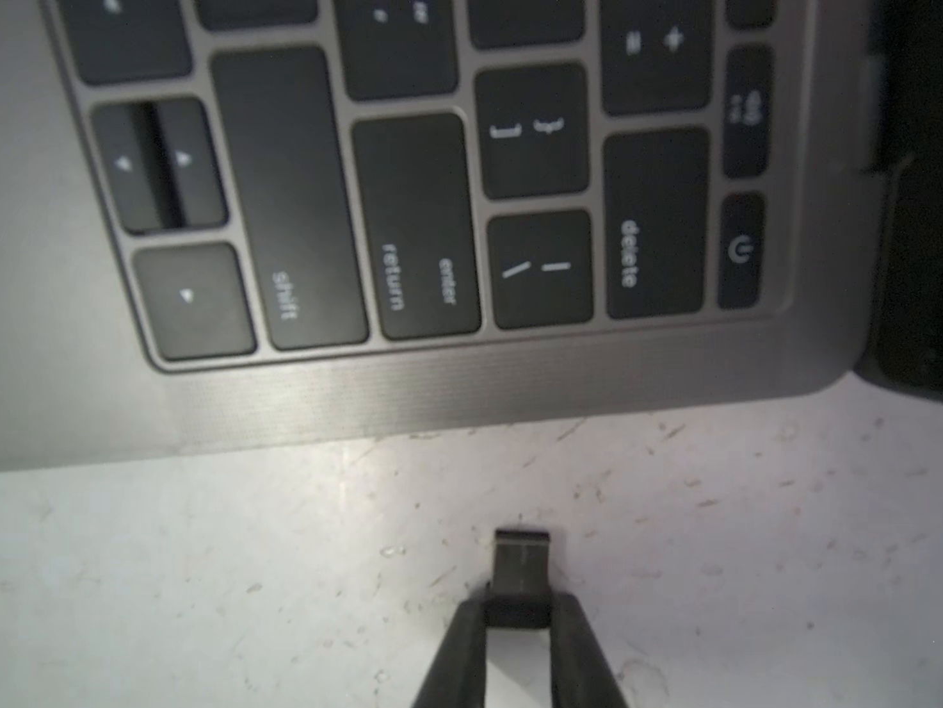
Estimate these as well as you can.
If this photo were mirrored by mistake, on which side of the wireless mouse receiver at (x=522, y=566) would the laptop at (x=371, y=393) appear, right or left?
Right
Which way should I push the wireless mouse receiver at (x=522, y=566) to get it closer to the laptop at (x=371, y=393): right or left, from the camera's view?
Left
